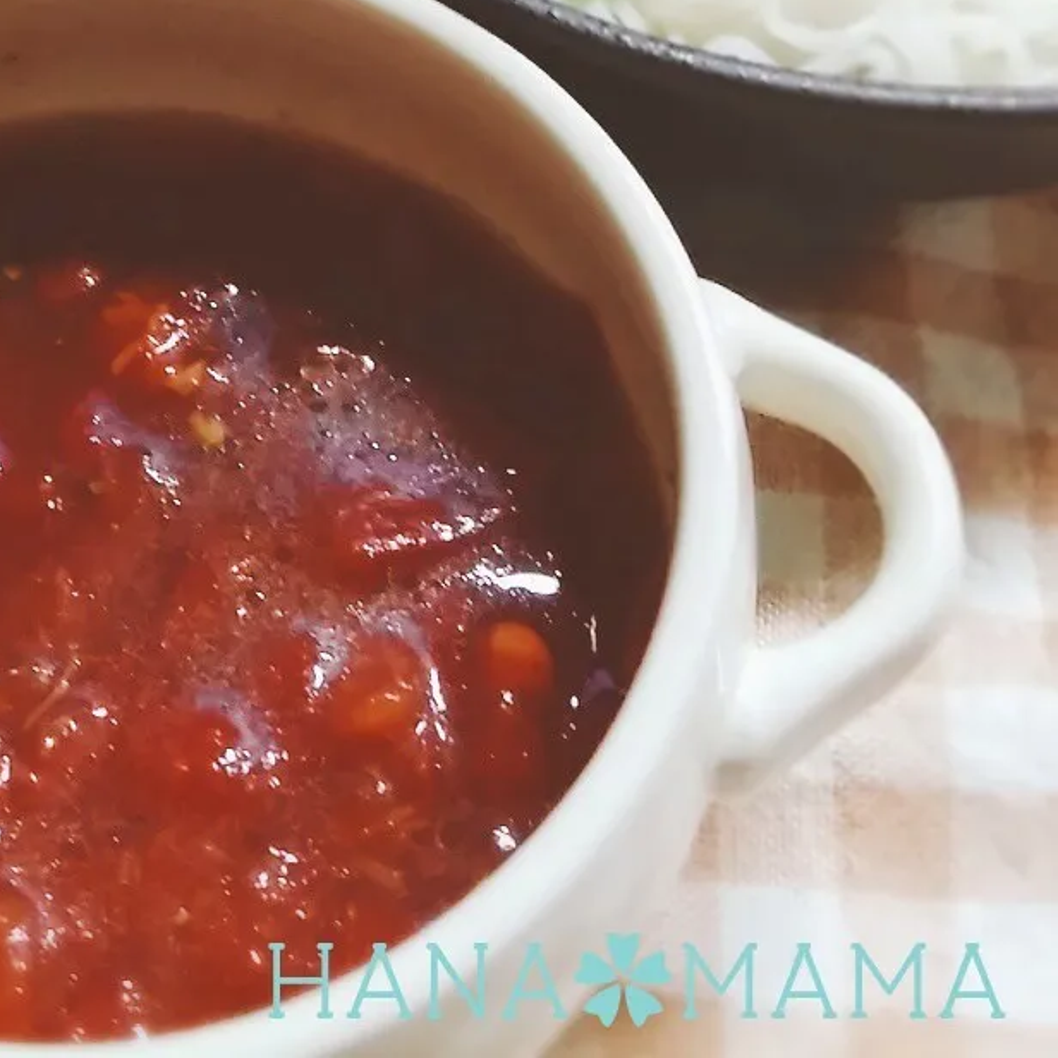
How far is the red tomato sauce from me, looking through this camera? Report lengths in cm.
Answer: Approx. 25.1 cm.
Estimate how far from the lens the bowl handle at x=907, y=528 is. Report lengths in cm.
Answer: Approx. 24.3 cm.
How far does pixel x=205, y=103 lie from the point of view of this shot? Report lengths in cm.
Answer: Approx. 28.3 cm.
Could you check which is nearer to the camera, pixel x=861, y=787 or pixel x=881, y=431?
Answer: Pixel x=881, y=431.
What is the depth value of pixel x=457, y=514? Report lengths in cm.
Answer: Approx. 25.6 cm.
